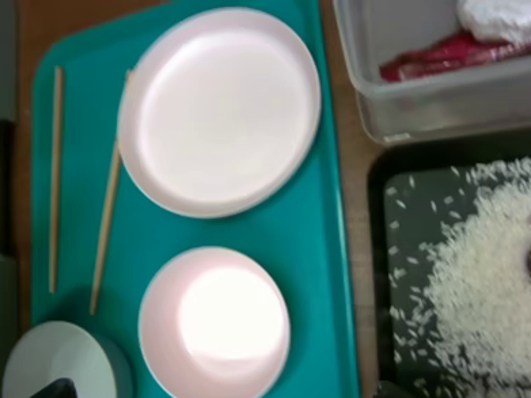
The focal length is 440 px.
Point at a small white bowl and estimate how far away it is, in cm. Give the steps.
Position in the image: (215, 314)
Endpoints: (140, 330), (288, 330)
Size in the image = 288 − 140 = 148 px
Actual size ≈ 11.6 cm
Distance = focal length × actual size ÷ size in the image = 440 × 11.6 ÷ 148 = 34.5 cm
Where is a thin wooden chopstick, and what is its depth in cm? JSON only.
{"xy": [57, 74], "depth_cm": 47.1}
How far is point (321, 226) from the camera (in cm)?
35.3
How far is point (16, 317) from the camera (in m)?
0.454
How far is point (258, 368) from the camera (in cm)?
34.2
